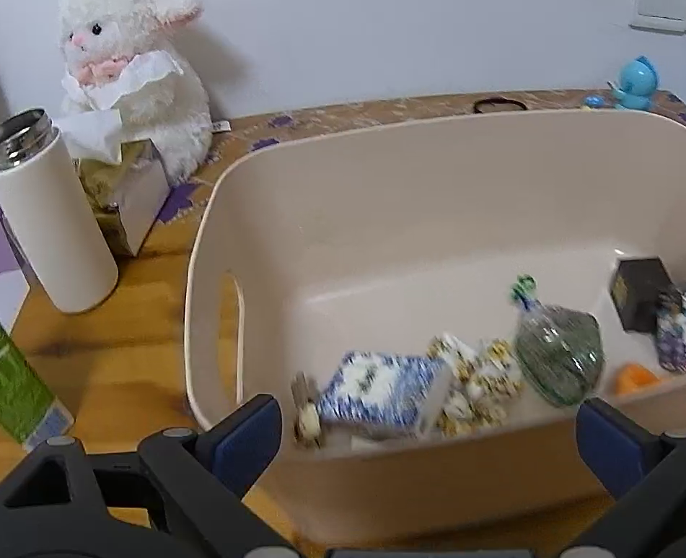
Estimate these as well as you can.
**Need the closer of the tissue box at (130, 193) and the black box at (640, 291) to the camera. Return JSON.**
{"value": "black box"}

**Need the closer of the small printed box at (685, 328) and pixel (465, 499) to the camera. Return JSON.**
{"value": "pixel (465, 499)"}

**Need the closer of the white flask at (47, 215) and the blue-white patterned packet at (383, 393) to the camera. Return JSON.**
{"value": "blue-white patterned packet"}

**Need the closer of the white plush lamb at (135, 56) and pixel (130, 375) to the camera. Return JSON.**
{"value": "pixel (130, 375)"}

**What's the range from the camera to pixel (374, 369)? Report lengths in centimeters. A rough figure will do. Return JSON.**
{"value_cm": 29}

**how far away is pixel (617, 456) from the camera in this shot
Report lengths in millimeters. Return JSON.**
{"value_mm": 106}

